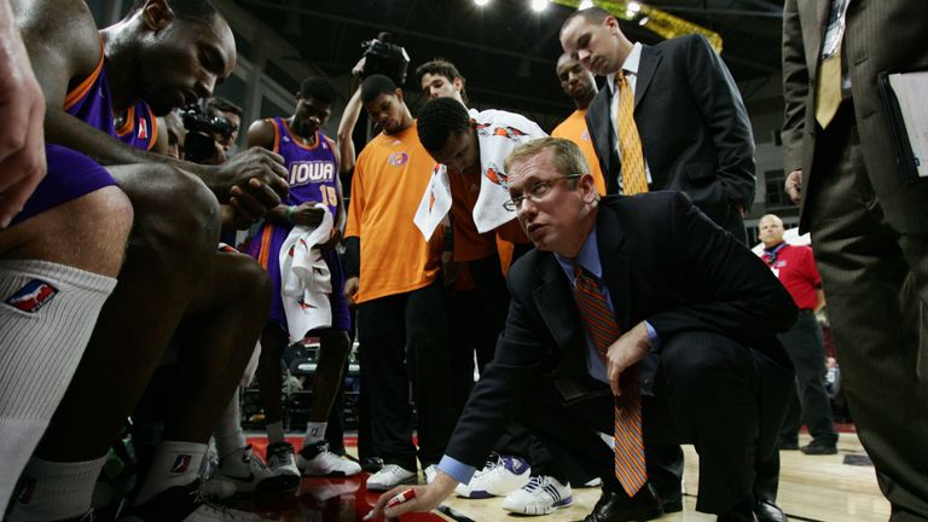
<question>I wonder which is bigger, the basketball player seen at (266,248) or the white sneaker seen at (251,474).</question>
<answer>the basketball player</answer>
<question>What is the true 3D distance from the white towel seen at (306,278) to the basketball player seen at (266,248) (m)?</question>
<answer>0.3 m</answer>
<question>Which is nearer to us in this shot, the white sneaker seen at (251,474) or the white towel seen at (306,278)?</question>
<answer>the white sneaker</answer>
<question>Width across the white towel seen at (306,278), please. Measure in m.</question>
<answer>0.2 m</answer>
